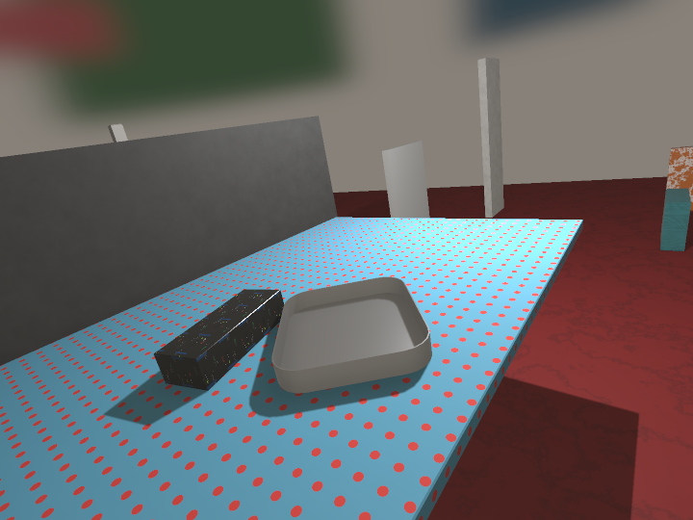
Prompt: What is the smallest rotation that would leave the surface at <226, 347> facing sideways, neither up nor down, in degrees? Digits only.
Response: 0

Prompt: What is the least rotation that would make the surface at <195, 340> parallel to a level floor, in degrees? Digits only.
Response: 0

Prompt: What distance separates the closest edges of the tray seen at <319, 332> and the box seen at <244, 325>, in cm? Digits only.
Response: 1.7

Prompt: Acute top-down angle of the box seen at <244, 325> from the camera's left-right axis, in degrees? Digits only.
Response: 67

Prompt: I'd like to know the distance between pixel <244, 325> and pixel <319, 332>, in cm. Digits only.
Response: 14.6

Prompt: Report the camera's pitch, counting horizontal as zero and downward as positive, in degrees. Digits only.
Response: 19

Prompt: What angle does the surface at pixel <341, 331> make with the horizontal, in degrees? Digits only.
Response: 0

